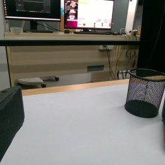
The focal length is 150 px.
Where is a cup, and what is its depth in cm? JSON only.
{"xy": [145, 93], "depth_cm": 33.4}
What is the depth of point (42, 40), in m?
1.10
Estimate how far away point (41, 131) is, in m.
0.29
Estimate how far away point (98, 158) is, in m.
0.24
